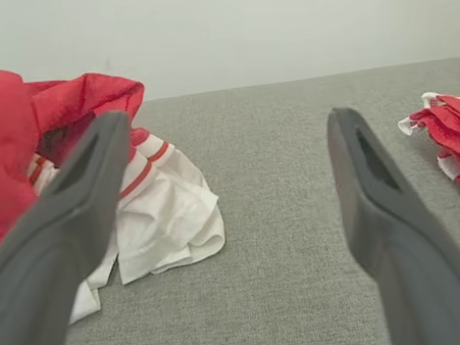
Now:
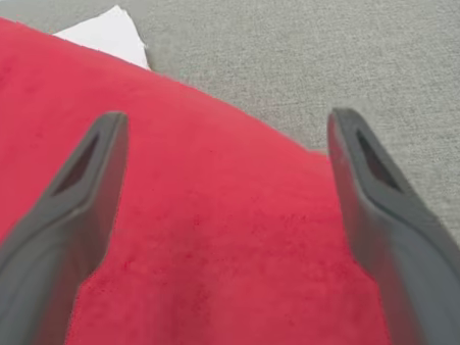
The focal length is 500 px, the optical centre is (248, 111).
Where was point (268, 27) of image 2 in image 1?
[217, 167]
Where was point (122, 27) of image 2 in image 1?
hidden
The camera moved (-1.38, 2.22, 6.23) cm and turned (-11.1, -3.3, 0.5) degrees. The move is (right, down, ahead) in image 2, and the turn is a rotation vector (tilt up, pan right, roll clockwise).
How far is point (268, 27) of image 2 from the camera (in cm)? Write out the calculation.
Match in image 1: (217, 167)
Lens distortion: small
With the camera's turn undone = (217, 167) rotated by (11.1, 3.3, -0.5) degrees = (246, 70)
Shift in y = 70 - 27 = 43 px
Pixels from centre = 70 - 111 = -41 px
Depth = (focal length · move down - pixels from centre · move ahead) / shift = (500 · 2.22 - (-41) · 6.23) / 43 = (1110 - (-255.43)) / 43 = 1365.43 / 43 = 31.8 cm
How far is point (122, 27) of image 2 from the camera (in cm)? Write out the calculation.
Match in image 1: hidden, so can't triangulate
Depth by eye ≈ 33.2 cm
